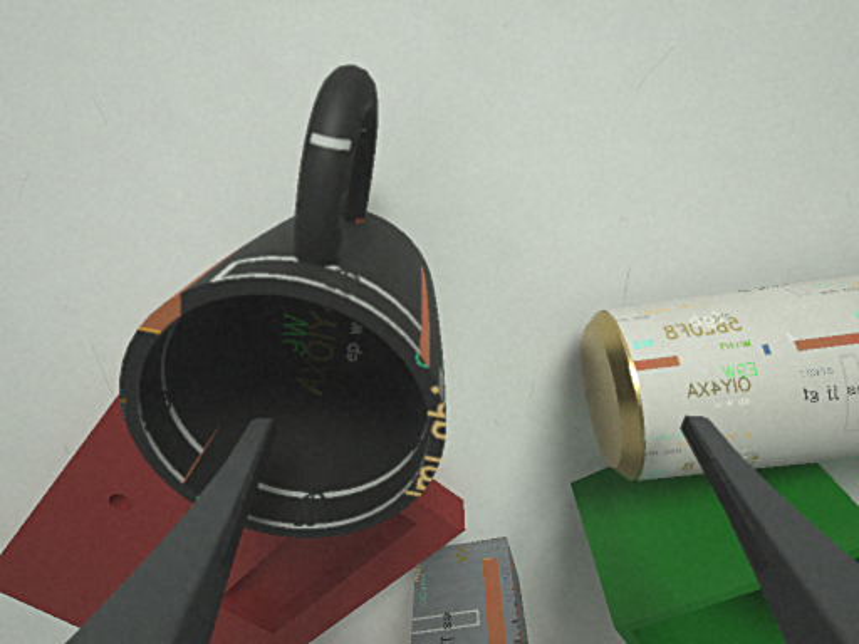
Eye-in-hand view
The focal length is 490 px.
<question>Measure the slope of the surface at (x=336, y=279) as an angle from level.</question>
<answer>about 89 deg</answer>
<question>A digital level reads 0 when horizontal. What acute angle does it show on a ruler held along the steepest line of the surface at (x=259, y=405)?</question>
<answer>about 87 deg</answer>
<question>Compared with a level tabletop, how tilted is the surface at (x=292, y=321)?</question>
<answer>about 0 deg</answer>
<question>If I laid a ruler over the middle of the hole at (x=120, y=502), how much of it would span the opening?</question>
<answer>about 9 millimetres</answer>
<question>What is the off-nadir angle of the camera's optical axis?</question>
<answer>about 27 deg</answer>
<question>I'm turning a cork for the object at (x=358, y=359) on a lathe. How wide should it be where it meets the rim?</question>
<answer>about 64 millimetres</answer>
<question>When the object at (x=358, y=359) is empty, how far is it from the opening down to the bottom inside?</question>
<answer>about 68 millimetres</answer>
